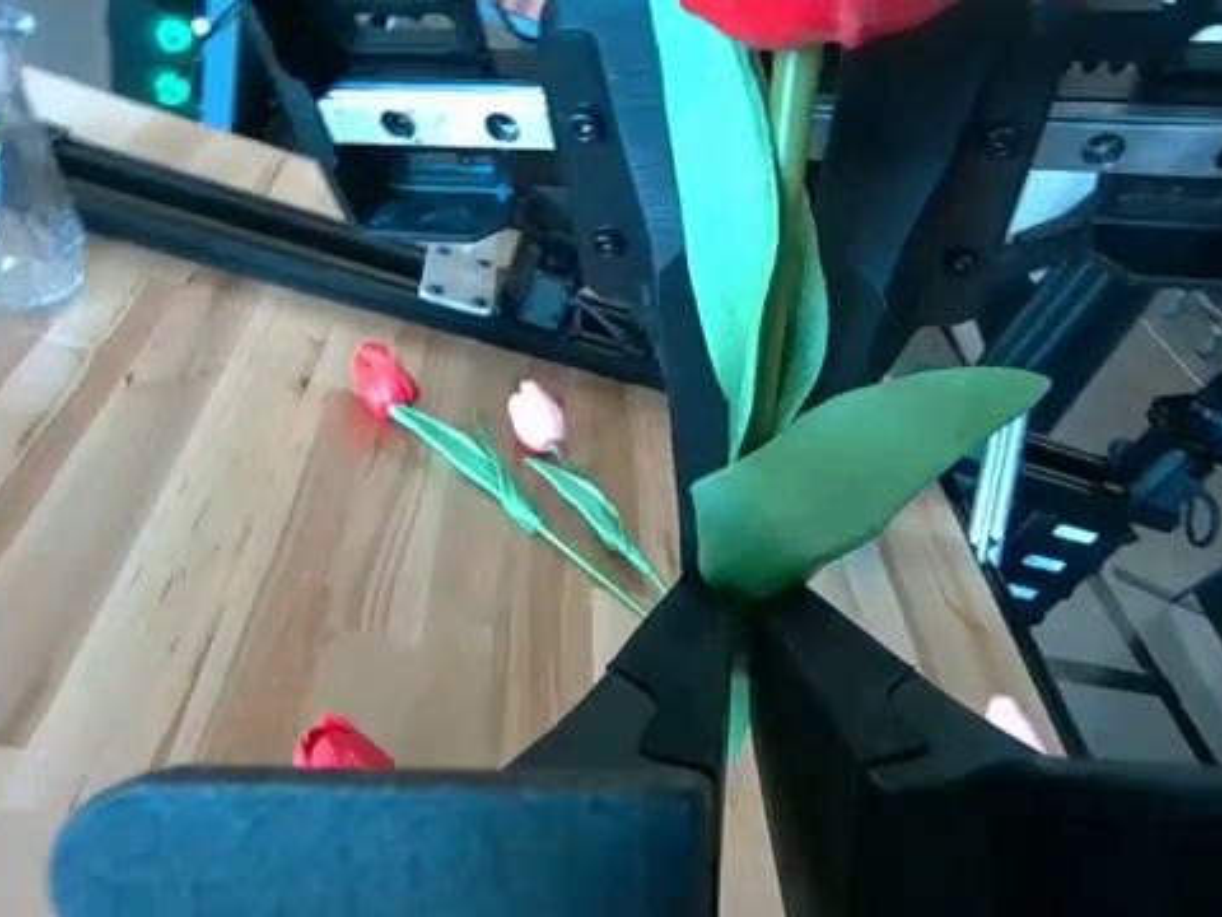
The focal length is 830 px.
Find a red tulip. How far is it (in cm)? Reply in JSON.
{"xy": [339, 742], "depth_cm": 31.6}
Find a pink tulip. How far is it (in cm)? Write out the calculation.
Location: (533, 408)
Edges: (513, 397), (558, 442)
Apparent size = sqrt((558 - 513)^2 + (442 - 397)^2) = 64 px
Actual size: about 4.2 cm
Depth = focal length * actual size / apparent size = 830 * 4.2 / 64 = 54.5 cm
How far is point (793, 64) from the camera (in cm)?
10.0
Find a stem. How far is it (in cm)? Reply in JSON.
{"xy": [793, 126], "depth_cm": 10.2}
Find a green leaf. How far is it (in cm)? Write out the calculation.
Location: (815, 492)
Edges: (827, 402), (895, 510)
Apparent size = sqrt((895 - 827)^2 + (510 - 402)^2) = 128 px
Actual size: about 1.5 cm
Depth = focal length * actual size / apparent size = 830 * 1.5 / 128 = 9.7 cm
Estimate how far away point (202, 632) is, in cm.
35.9
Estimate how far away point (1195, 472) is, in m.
0.760
